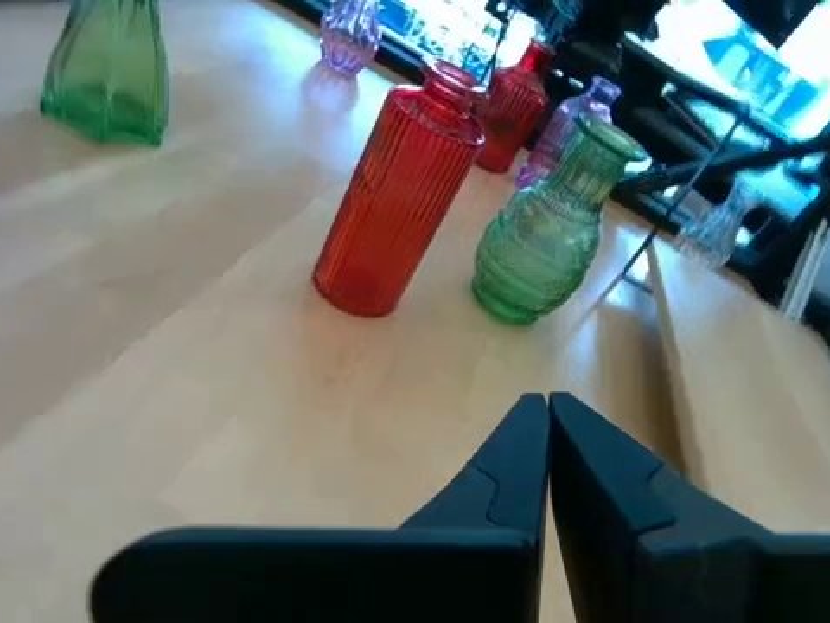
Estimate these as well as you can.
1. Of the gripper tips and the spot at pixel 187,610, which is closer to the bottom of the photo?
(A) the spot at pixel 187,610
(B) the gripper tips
A
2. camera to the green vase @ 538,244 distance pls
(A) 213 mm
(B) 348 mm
B
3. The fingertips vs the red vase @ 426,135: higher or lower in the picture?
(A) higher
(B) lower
B
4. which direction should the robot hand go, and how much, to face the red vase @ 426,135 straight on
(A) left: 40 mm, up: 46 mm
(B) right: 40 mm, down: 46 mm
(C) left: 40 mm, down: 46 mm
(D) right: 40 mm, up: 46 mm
A
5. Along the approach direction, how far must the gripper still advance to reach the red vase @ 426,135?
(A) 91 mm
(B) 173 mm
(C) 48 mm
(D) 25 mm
B
